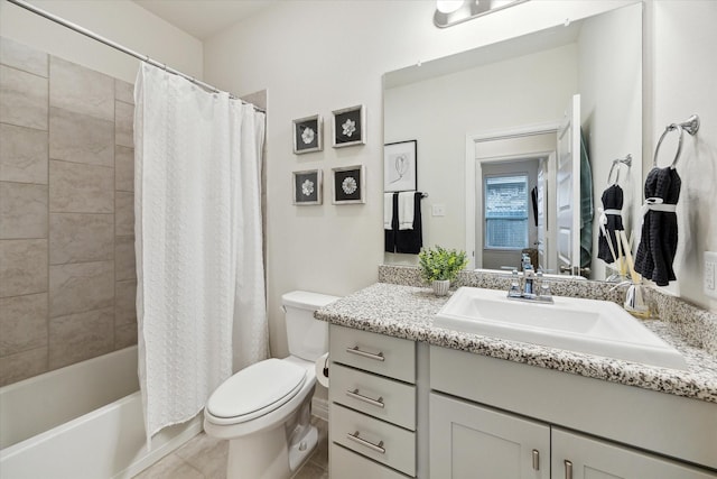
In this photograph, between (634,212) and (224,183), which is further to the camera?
(224,183)

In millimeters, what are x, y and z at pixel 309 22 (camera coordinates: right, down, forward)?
(-299, -1325, 1769)

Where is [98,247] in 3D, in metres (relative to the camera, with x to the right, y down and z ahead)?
(-1.62, 0.05, 1.79)

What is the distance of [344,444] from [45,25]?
2577 millimetres

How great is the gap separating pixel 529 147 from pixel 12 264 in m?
2.61

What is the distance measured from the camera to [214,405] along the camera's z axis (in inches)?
46.4

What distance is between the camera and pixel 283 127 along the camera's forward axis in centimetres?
190

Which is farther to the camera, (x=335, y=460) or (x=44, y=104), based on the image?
(x=44, y=104)

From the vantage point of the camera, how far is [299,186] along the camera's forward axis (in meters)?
1.84

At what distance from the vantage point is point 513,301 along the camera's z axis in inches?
44.1

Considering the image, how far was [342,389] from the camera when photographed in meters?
1.08

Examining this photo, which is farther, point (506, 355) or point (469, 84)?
point (469, 84)

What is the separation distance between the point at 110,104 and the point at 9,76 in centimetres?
41

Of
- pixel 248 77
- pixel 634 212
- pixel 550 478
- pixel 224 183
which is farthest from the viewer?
pixel 248 77

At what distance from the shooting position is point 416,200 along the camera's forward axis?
4.90ft

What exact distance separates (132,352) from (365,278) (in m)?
1.64

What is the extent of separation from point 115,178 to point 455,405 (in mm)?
2289

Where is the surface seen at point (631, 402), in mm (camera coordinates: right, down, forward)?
(622, 370, 658)

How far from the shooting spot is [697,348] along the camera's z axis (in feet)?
2.42

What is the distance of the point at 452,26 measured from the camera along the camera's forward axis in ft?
4.47

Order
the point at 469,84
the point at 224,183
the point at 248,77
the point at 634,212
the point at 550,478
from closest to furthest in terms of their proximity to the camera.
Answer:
the point at 550,478
the point at 634,212
the point at 469,84
the point at 224,183
the point at 248,77

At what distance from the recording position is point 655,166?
97 cm

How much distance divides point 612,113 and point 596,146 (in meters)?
0.12
